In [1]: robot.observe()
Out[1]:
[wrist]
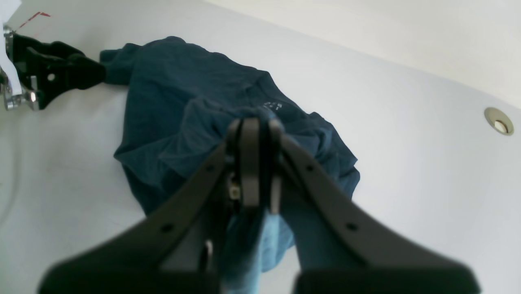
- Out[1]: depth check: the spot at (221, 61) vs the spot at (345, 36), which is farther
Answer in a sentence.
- Depth comparison of the spot at (221, 61) and the spot at (345, 36): the farther is the spot at (345, 36).
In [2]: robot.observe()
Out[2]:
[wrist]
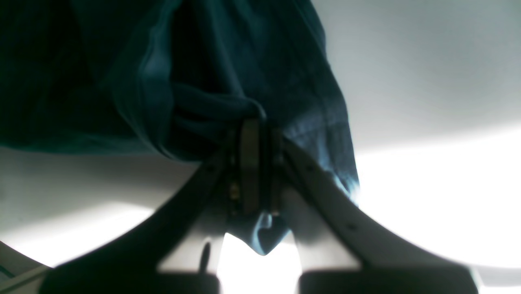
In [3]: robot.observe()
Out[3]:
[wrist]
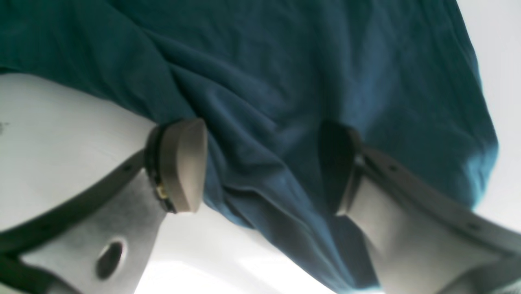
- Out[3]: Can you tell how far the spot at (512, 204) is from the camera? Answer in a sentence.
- The spot at (512, 204) appears at a camera distance of 0.15 meters.
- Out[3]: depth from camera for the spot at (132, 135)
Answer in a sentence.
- In camera coordinates, the spot at (132, 135) has a depth of 0.18 meters.
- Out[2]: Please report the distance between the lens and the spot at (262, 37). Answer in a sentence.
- The estimated depth of the spot at (262, 37) from the camera is 0.14 meters.
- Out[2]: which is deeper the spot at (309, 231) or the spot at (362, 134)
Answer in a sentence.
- Of the two, the spot at (309, 231) and the spot at (362, 134), the farther is the spot at (362, 134).
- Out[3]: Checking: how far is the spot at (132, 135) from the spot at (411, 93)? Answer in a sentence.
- Between the spot at (132, 135) and the spot at (411, 93), the distance is 0.22 meters.
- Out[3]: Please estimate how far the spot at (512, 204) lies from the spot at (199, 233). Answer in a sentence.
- In the real scene, the spot at (512, 204) and the spot at (199, 233) are separated by 0.23 meters, point to point.
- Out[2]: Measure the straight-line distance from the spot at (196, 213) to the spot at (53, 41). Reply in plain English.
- Straight-line distance, the spot at (196, 213) to the spot at (53, 41): 0.18 meters.
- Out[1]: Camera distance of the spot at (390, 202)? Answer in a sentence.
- From where the picture was taken, the spot at (390, 202) is about 0.32 meters away.
